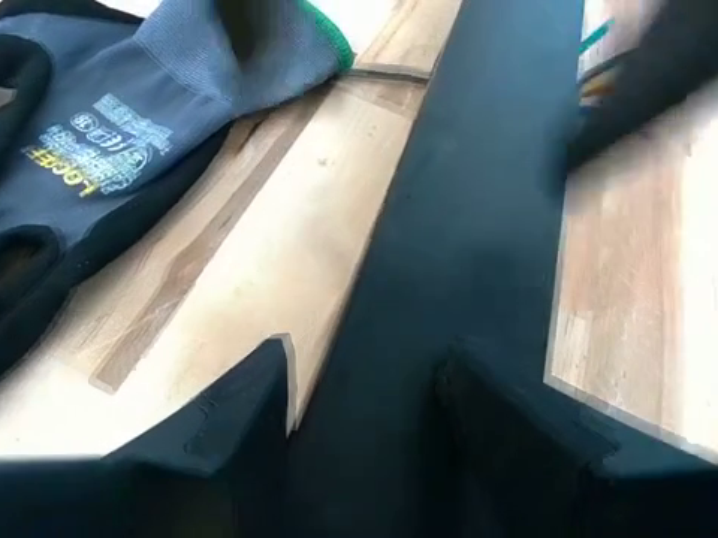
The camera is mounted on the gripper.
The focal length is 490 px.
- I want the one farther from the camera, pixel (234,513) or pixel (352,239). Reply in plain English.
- Of the two, pixel (234,513) and pixel (352,239), the farther is pixel (352,239).
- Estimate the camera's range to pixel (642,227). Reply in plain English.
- In camera coordinates, pixel (642,227) has a depth of 0.168 m.
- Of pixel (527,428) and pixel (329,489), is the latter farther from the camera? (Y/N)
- Y.
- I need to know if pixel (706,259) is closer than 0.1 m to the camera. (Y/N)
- N.
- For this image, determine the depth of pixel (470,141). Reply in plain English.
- The photo places pixel (470,141) at a depth of 0.159 m.
